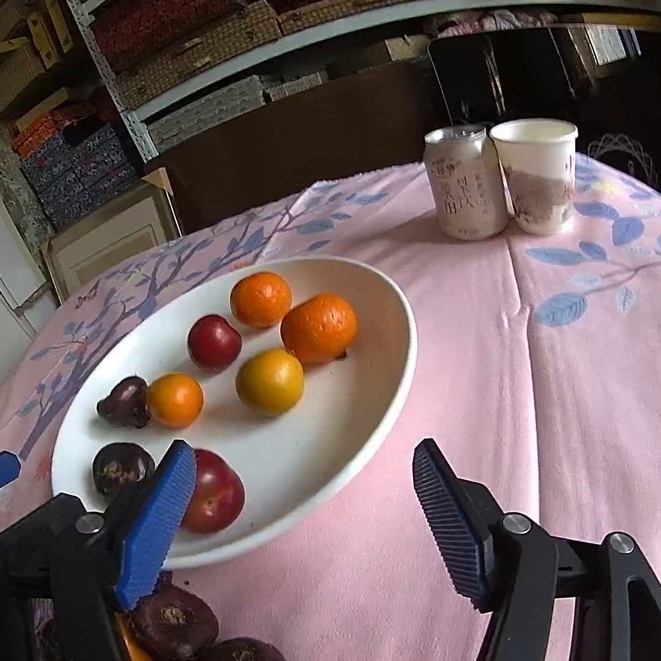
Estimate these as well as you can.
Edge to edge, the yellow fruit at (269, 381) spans 1.5 in.
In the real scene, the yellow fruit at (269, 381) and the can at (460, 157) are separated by 8.7 in, point to point.
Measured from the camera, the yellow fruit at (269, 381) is 8.3 in away.
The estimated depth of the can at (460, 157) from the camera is 10.3 in.
